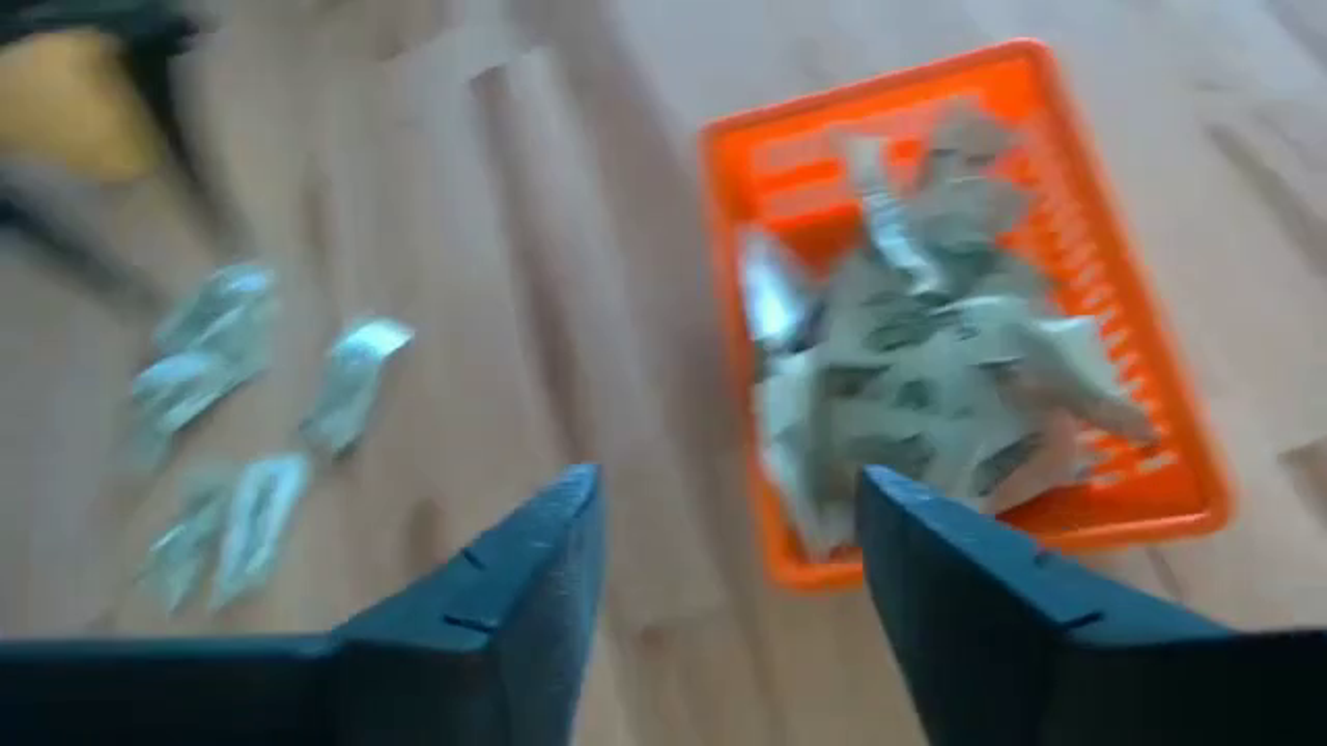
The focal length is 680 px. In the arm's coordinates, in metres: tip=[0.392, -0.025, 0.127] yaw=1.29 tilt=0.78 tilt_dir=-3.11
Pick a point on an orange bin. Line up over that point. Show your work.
Orange bin: at (1153, 494)
Going straight down, the gripper lands at: (803, 551)
Error right in the picture ~ 0.092 m
Error up in the picture ~ 0.013 m
Picture right, in the arm's axes = (cos(yaw), sin(yaw)) = (cos(1.29), sin(1.29)) = (0.277, 0.961)
Picture up, in the arm's axes = (-sin(yaw), cos(yaw)) = (-0.961, 0.277)
Move = error right * picture right + error up * picture up = 0.092 * (0.277, 0.961) + 0.013 * (-0.961, 0.277) = (0.013, 0.092) m
New position = tip + move = (0.392, -0.025) + (0.013, 0.092) = (0.405, 0.067) m
Distance to move = sqrt(0.013**2 + 0.092**2) = 0.093 m
Lined up before moving (within 0.02 m)? 0.093 >= 0.02, so no
